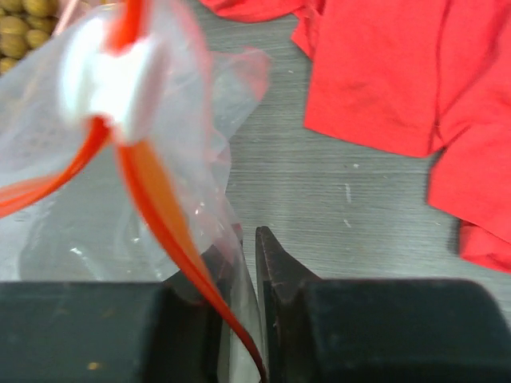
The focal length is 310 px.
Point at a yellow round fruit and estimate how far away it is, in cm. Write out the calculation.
Pixel: (13, 45)
Edge pixels: (13, 35), (13, 57)
Apparent span = 57 − 35 = 22 px
Actual span ≈ 2.0 cm
Distance = focal length × actual span / apparent span = 310 × 2.0 / 22 = 28.2 cm
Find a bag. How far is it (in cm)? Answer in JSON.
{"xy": [72, 223], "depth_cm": 34.8}
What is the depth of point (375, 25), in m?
0.25
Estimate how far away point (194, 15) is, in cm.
32.4
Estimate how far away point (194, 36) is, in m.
0.32
